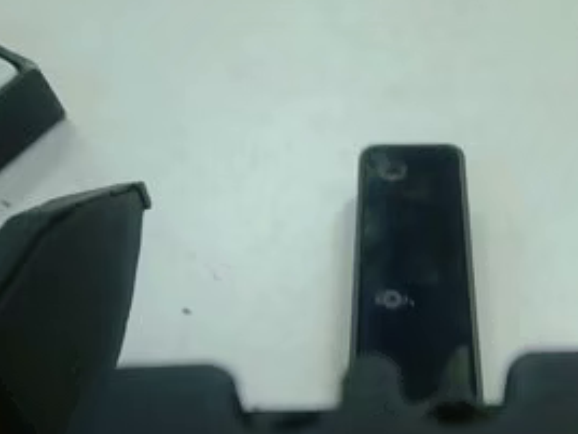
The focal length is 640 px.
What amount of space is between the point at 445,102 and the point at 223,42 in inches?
3.13

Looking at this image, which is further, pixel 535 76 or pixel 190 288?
pixel 535 76

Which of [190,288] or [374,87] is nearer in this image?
[190,288]

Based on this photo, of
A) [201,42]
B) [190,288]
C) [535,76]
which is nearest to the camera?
[190,288]

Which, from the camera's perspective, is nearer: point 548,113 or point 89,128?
point 548,113

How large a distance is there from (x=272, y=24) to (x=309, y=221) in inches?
3.34

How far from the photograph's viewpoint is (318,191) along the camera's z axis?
0.181 metres

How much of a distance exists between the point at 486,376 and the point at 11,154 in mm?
147

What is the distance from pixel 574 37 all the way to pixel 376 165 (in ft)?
0.312

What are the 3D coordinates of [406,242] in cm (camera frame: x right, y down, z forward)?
(2.7, 0.6, 14.6)

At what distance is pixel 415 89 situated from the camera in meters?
0.198

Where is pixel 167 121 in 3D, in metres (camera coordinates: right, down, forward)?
(-0.037, -0.029, 0.204)

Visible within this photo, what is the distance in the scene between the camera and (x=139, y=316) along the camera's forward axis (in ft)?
0.545

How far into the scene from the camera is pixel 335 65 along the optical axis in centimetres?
20.9

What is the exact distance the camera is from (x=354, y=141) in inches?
7.46

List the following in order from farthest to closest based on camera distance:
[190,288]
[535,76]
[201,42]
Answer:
[201,42] → [535,76] → [190,288]

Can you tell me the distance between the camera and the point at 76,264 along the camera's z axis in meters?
0.100

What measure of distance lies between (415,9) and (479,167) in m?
0.073

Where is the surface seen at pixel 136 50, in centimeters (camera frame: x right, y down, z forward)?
(-5.0, -5.6, 22.6)

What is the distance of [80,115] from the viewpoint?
211 mm

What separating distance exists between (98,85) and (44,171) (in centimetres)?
3.6

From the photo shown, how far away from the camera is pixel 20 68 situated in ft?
0.639

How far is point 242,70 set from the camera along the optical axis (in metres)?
0.214
